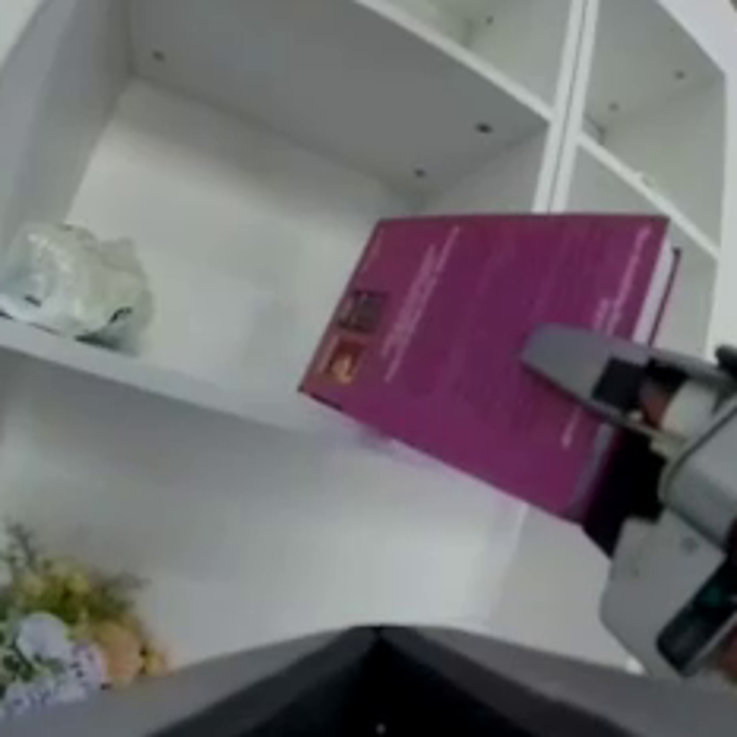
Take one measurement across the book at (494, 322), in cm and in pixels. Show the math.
Physical size ≈ 15.7 cm
Opposite edges: (436, 460), (541, 216)
Apparent size = √((541 − 436)² + (460 − 216)²) = 266 px
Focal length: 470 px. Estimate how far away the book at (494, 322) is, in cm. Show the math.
Distance from the camera = focal length × physical size / apparent size = 470 × 15.7 / 266 = 27.7 cm
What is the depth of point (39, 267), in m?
0.327
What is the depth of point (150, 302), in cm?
41.0
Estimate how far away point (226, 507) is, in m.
0.531
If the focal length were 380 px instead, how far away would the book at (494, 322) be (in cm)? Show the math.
Distance from the camera = focal length × physical size / apparent size = 380 × 15.7 / 266 = 22.4 cm
